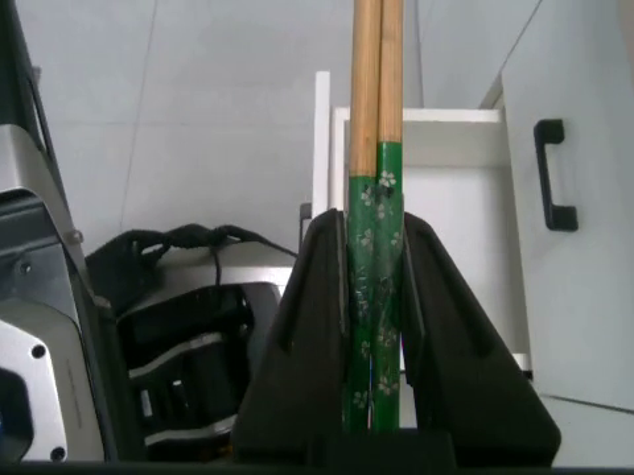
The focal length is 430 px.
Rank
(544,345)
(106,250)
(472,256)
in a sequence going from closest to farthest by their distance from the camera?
(544,345)
(472,256)
(106,250)

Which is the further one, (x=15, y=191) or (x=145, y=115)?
(x=145, y=115)

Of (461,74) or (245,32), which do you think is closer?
(461,74)

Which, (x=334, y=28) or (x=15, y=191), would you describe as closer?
(x=15, y=191)

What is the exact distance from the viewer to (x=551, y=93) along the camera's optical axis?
1.256 ft

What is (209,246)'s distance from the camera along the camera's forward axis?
83.7cm

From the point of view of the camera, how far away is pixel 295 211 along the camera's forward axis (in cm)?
105.4

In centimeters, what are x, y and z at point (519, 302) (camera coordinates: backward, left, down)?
(-61.3, -29.5, 9.5)

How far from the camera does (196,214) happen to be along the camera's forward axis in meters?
1.077

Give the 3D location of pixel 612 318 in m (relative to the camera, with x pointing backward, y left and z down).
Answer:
(-0.289, -0.205, 0.057)

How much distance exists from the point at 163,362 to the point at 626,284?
743 millimetres

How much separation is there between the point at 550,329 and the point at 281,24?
3.602 feet

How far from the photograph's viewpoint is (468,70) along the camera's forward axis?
62.1 cm

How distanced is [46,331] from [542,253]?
1.307ft

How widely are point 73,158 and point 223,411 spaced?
80.0 cm

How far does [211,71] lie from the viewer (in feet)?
3.868

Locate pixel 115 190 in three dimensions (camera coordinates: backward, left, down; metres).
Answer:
(-1.123, 0.514, -0.120)

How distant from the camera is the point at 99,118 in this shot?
118.4cm

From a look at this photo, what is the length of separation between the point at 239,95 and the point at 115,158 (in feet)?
1.194

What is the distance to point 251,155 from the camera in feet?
3.614

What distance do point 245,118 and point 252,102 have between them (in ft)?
0.162

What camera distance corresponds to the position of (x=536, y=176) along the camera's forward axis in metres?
0.402

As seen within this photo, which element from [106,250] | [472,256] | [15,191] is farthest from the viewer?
[106,250]
